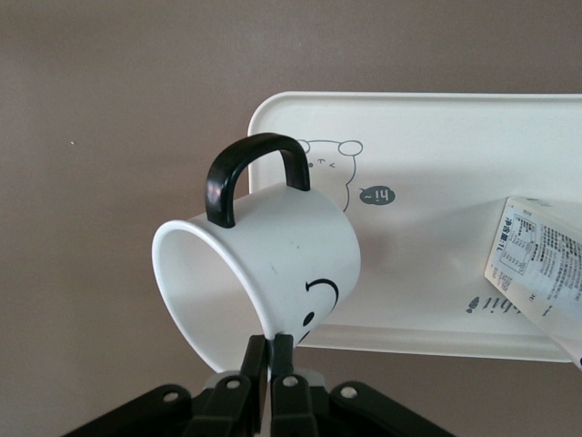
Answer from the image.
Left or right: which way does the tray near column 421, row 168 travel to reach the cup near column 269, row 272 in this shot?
left
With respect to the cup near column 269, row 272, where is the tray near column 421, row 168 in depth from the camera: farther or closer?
farther
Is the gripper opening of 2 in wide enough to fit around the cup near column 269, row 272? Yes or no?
no
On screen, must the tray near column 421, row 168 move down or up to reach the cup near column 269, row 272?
down
